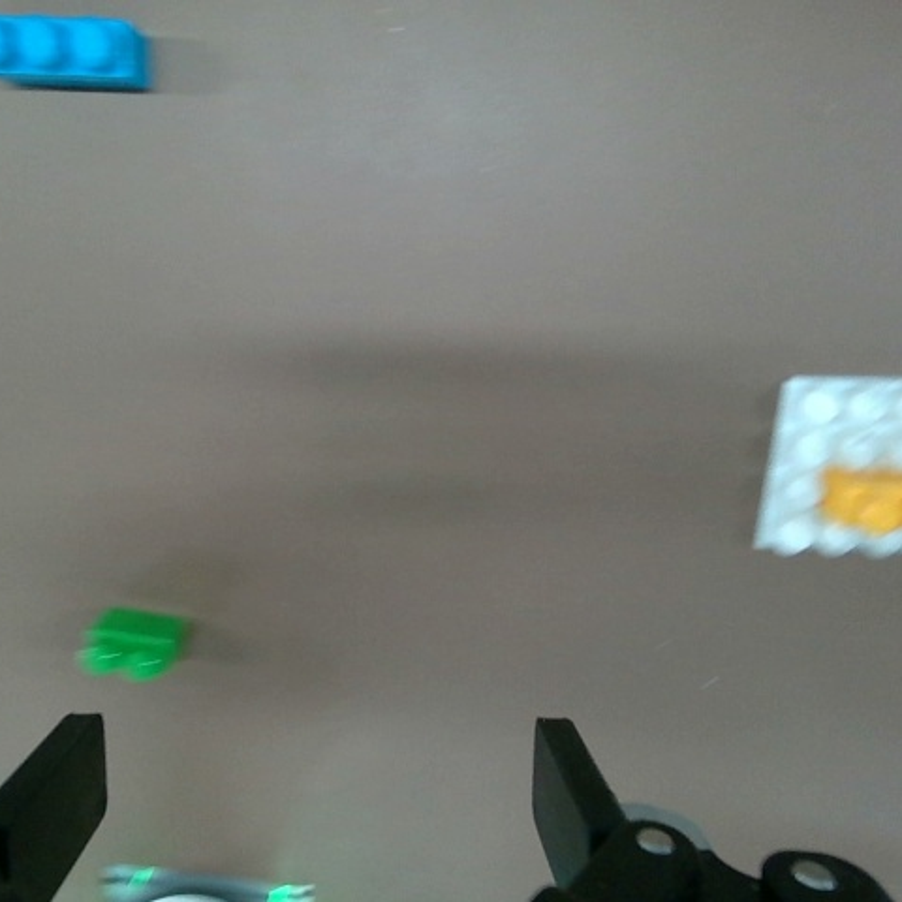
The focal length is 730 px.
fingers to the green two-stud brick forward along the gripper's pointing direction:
39.4 cm
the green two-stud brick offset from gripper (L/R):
17.2 cm to the left
